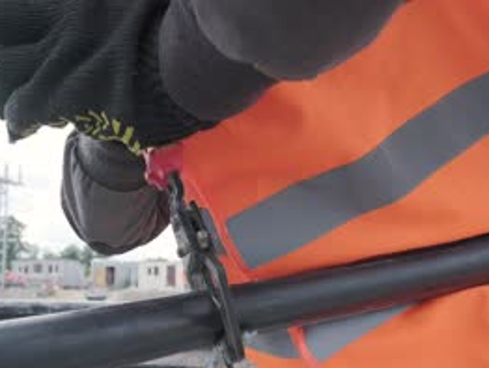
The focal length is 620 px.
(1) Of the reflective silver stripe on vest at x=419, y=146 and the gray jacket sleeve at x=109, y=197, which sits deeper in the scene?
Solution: the gray jacket sleeve
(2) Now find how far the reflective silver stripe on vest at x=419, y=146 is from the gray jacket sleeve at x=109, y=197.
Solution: ~348 millimetres
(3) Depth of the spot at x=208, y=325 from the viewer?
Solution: ~563 millimetres
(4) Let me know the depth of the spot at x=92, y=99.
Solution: ~491 millimetres
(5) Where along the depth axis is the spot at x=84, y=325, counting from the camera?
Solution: ~531 millimetres
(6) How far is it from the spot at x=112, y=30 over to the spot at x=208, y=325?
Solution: ~262 millimetres
